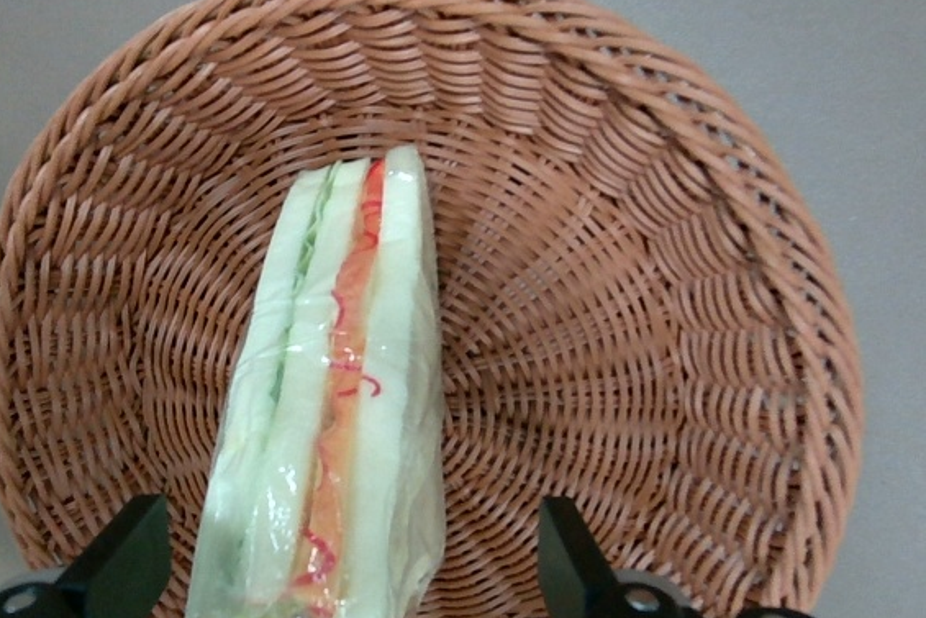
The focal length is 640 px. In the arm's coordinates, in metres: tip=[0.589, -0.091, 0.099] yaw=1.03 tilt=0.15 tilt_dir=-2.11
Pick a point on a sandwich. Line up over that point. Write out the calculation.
Sandwich: pixel (328, 441)
Going straight down, the gripper lands at: (359, 505)
Gap right in the picture: about -0.006 m
Gap up in the picture: about 0.018 m
Picture right, in the arm's axes = (cos(yaw), sin(yaw)) = (cos(1.03), sin(1.03)) = (0.515, 0.857)
Picture up, in the arm's axes = (-sin(yaw), cos(yaw)) = (-0.857, 0.515)
Move = gap right * picture right + gap up * picture up = -0.006 * (0.515, 0.857) + 0.018 * (-0.857, 0.515) = (-0.019, 0.004) m
Goal = tip + move = (0.589, -0.091) + (-0.019, 0.004) = (0.570, -0.087) m
Distance to move = sqrt((-0.019)^2 + 0.004^2) = 0.019 m
Lined up before moving (within 0.02 m)? 0.019 < 0.02, so yes
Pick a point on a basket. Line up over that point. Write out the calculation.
Basket: pixel (648, 277)
Going straight down, the gripper lands at: (359, 505)
Gap right in the picture: about 0.086 m
Gap up in the picture: about 0.048 m
Picture right, in the arm's axes = (cos(yaw), sin(yaw)) = (cos(1.03), sin(1.03)) = (0.515, 0.857)
Picture up, in the arm's axes = (-sin(yaw), cos(yaw)) = (-0.857, 0.515)
Move = gap right * picture right + gap up * picture up = 0.086 * (0.515, 0.857) + 0.048 * (-0.857, 0.515) = (0.003, 0.098) m
Goal = tip + move = (0.589, -0.091) + (0.003, 0.098) = (0.592, 0.007) m
Distance to move = sqrt(0.003^2 + 0.098^2) = 0.098 m
Lined up before moving (within 0.02 m)? 0.098 >= 0.02, so no
